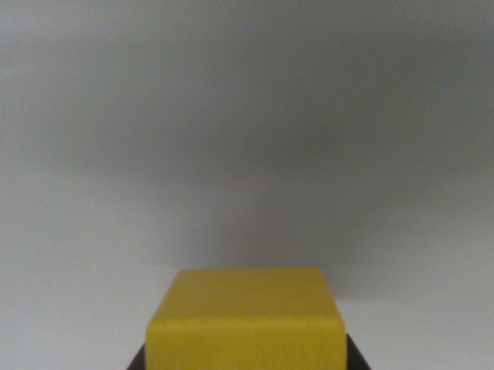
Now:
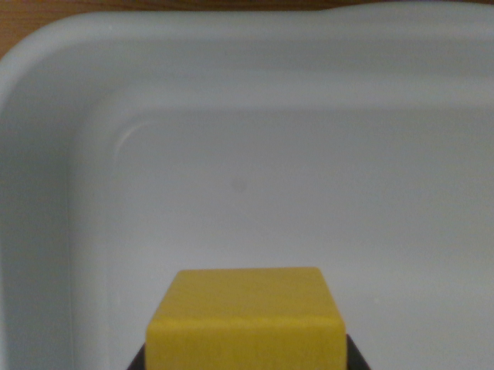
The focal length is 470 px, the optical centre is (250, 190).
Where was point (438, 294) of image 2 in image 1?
out of view
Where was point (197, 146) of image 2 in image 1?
[126, 128]
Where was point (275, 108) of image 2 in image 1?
[317, 33]
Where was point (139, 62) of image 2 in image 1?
out of view
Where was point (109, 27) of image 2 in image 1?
out of view
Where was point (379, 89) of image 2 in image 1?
out of view
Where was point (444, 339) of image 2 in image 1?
out of view
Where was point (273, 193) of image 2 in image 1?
[308, 239]
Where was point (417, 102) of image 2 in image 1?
out of view
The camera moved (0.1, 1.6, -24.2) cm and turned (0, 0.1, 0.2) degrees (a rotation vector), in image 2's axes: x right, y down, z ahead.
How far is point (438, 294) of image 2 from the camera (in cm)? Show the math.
In image 1: out of view, so can't triangulate
Depth ≈ 42.9 cm
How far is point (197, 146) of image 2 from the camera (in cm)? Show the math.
In image 1: (126, 128)
Lens distortion: small
With the camera's turn undone = (126, 128) rotated by (0, -0.1, -0.2) degrees = (125, 128)
Shift in x = 125 − 197 = -72 px
Pixels from centre = 125 − 250 = -125 px
Depth = (focal length × move right − pixels from centre × move ahead) / shift = (470 × 0.1 − (-125) × (-24.2)) / (-72) = (47 − 3025) / (-72) = -2978 / (-72) = 41.4 cm
